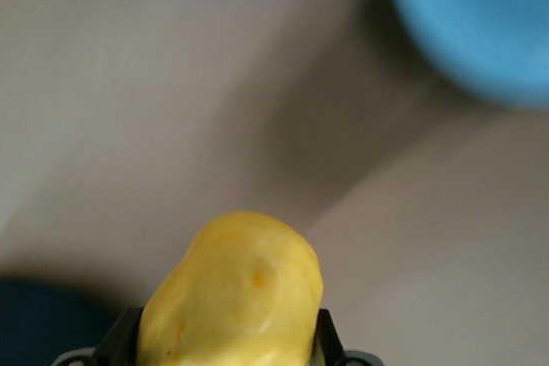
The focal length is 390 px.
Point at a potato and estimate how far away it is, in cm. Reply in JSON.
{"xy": [226, 330], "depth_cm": 12.0}
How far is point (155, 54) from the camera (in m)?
0.215
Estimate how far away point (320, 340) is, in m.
0.129
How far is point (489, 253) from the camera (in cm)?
26.8
